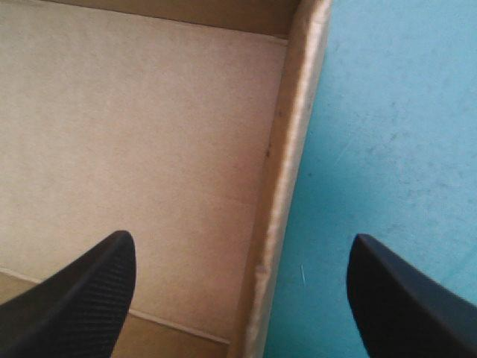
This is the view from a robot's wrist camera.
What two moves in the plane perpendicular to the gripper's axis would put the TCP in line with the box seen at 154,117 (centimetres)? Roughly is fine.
left 5, up 2
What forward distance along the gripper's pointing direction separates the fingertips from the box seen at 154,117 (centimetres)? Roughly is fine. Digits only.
11
